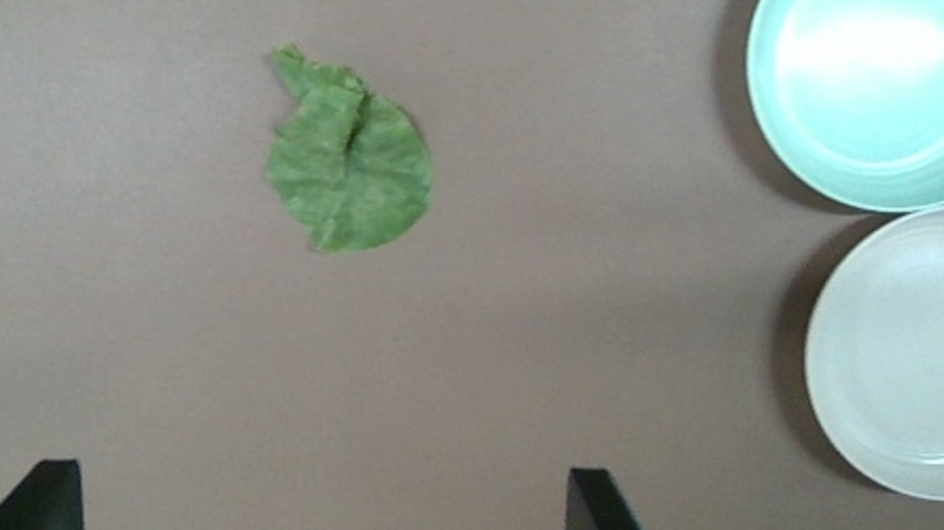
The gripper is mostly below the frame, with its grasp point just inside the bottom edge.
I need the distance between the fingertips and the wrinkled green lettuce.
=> roughly 395 millimetres
